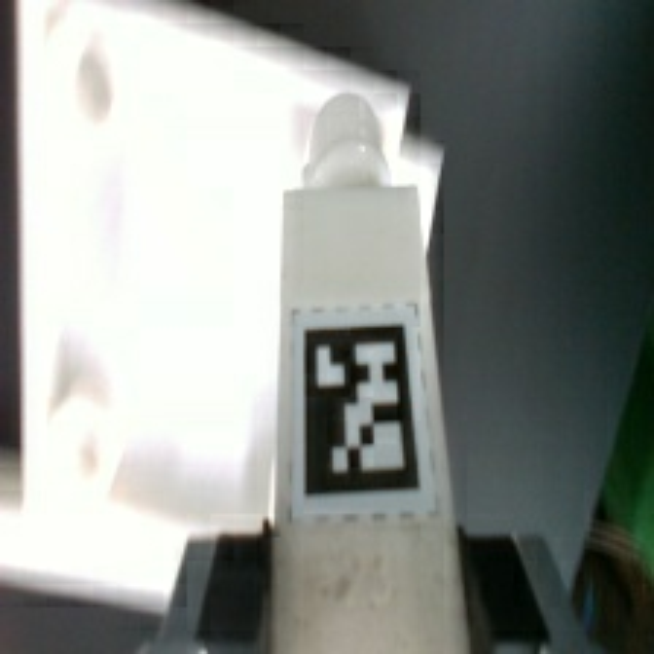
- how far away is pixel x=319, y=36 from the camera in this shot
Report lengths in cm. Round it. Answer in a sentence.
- The distance from the camera to pixel x=319, y=36 is 23 cm.
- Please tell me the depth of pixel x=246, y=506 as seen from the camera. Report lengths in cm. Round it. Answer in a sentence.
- The picture puts pixel x=246, y=506 at a depth of 27 cm.
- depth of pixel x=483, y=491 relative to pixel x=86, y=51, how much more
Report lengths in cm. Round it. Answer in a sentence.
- Compared with pixel x=86, y=51, pixel x=483, y=491 is farther from the lens by 8 cm.
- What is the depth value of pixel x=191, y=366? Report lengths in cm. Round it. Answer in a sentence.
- Pixel x=191, y=366 is at a depth of 25 cm.
